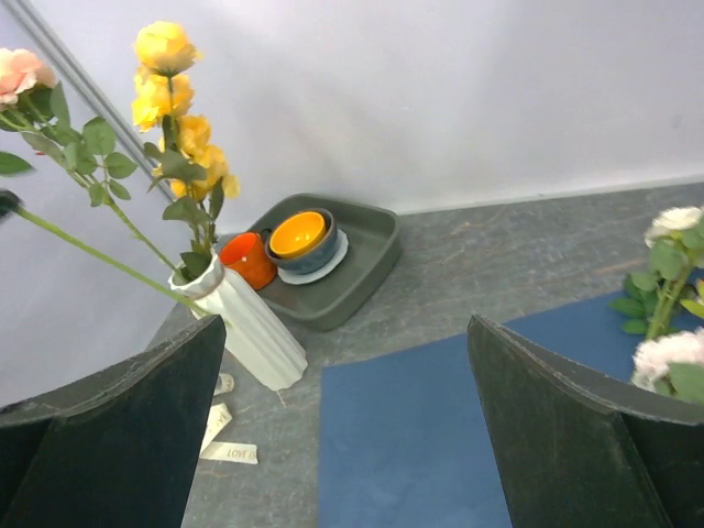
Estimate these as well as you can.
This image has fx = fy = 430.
> Is point <447, 374> at a shallower depth than point <246, 248>?
a) Yes b) No
a) Yes
> Depth to point <475, 338>, please.
a) 5 cm b) 8 cm c) 14 cm d) 24 cm
c) 14 cm
> how far is it point <579, 19> to point <230, 169>
a) 69 cm b) 167 cm c) 44 cm d) 107 cm
a) 69 cm
